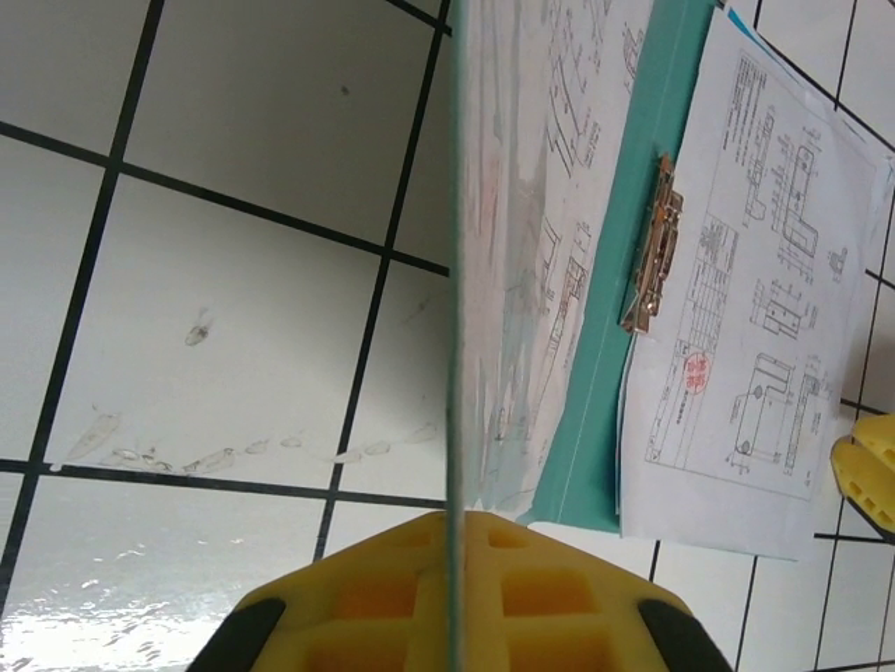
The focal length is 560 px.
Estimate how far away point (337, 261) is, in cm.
21.6
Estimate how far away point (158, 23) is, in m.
0.183
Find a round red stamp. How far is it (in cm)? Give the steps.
Location: (697, 364)
Endpoints: (697, 353), (697, 394)
Span in pixels = 394 - 353 = 41 px
Actual span ≈ 2.4 cm
Depth = focal length × actual span / span in pixels = 560 × 2.4 / 41 = 32.8 cm
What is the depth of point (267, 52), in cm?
20.0
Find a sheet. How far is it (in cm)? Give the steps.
Location: (734, 381)
Endpoints: (700, 543), (802, 84)
Span in pixels = √((802 - 700)² + (543 - 84)²) = 470 px
Actual span ≈ 30.3 cm
Depth = focal length × actual span / span in pixels = 560 × 30.3 / 470 = 36.1 cm
